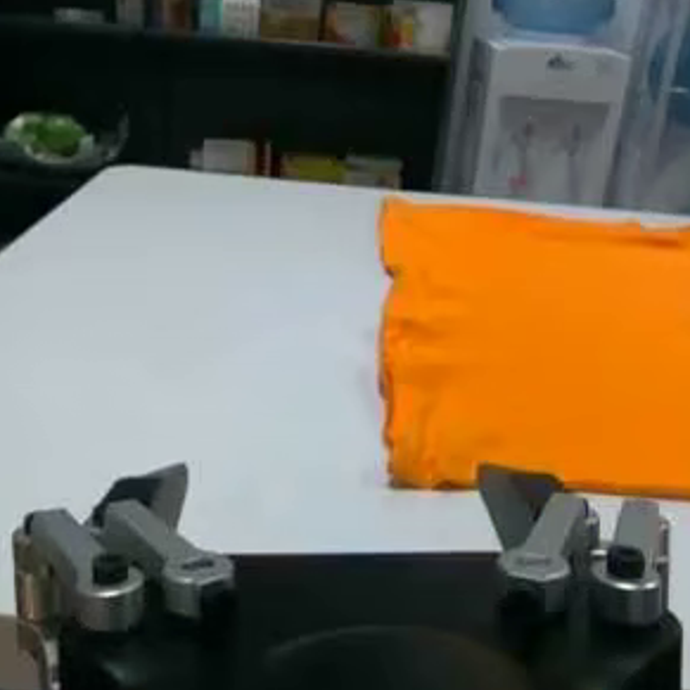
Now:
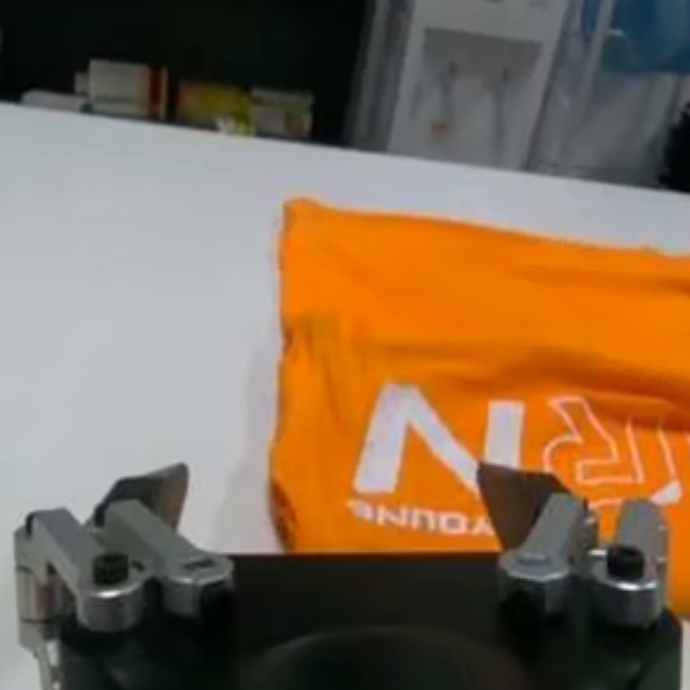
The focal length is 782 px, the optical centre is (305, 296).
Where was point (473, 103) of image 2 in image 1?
[548, 159]
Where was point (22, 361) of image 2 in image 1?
[235, 318]
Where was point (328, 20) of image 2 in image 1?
[413, 93]
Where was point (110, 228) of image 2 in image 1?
[271, 247]
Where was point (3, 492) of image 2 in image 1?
[243, 376]
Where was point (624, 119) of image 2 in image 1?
out of view
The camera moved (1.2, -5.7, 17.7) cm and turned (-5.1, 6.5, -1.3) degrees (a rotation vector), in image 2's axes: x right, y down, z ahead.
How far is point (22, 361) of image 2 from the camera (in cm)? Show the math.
Match in image 1: (235, 318)
Lens distortion: small
With the camera's turn undone = (235, 318) rotated by (5.1, -6.5, 1.3) degrees = (144, 245)
Disparity in x = 144 - 22 = 122 px
Pixels from centre = 144 - 305 = -161 px
Depth = (focal length · move right - pixels from centre · move ahead) / disparity = (782 · 1.2 - (-161) · 17.7) / 122 = (938.4 - (-2849.7)) / 122 = 3788.1 / 122 = 31.1 cm
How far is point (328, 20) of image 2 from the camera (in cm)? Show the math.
Match in image 1: (413, 93)
Lens distortion: small
With the camera's turn undone = (413, 93) rotated by (5.1, -6.5, 1.3) degrees = (331, 21)
Disparity in x = 331 - 328 = 3 px, too small to triangulate
Estimated depth ≈ 184.0 cm
